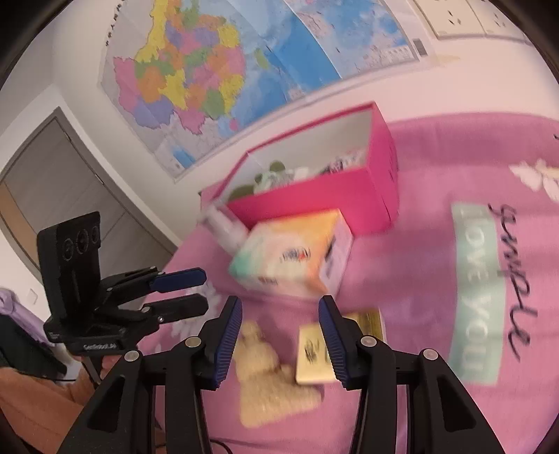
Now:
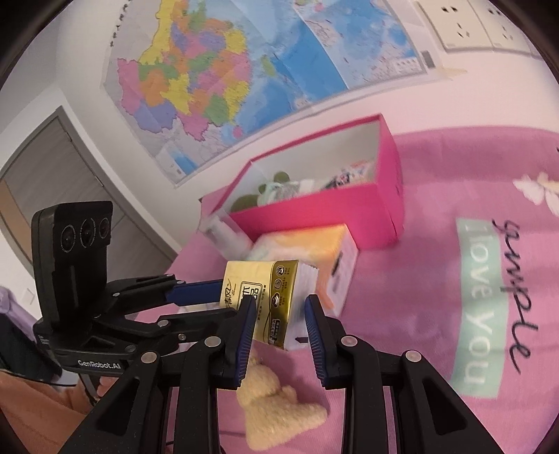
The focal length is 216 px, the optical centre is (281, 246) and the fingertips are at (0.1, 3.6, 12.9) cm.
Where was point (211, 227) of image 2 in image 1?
[208, 217]
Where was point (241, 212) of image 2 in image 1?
[238, 201]
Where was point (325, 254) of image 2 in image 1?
[318, 238]
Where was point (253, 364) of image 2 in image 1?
[254, 340]
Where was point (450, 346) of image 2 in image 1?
[446, 331]
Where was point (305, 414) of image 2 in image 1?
[298, 395]
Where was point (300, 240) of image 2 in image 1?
[294, 226]
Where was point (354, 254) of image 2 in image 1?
[349, 239]
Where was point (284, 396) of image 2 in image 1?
[281, 374]
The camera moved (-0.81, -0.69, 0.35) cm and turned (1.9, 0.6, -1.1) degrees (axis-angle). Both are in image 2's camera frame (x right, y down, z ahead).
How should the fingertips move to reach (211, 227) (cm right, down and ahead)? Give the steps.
Match in image 1: (208, 217)
Lens distortion: small
Without the rotation = (208, 217) rotated by (-1.9, -0.6, 1.1) degrees = (206, 223)
Parallax in x = 206 - 211 = -5 px, too small to triangulate
Depth ~ 26.4 cm
Right of the camera ~ -8.8 cm
Down from the camera ~ -2.3 cm
Offset = (right, down, depth) - fingertips = (-8.8, -2.3, 26.4) - (0.1, 3.6, 12.9) = (-8.9, -5.9, 13.5) cm
Would the fingertips close on that exact spot? no
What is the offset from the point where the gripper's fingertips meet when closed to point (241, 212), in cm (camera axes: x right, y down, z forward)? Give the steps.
Match in image 1: (238, 201)
Lens distortion: small
Without the rotation = (238, 201) rotated by (-1.9, -0.6, 1.1) degrees = (237, 208)
Parallax in x = 237 - 241 = -4 px, too small to triangulate
Depth ~ 27.8 cm
Right of the camera = (x - centre x) * depth / focal length = (241 - 281) * 27.8 / 216 = -5.1 cm
Down from the camera = (y - centre y) * depth / focal length = (212 - 246) * 27.8 / 216 = -4.4 cm
Offset = (right, down, depth) - fingertips = (-5.1, -4.4, 27.8) - (0.1, 3.6, 12.9) = (-5.2, -8.0, 14.9) cm
Would the fingertips close on that exact spot? no
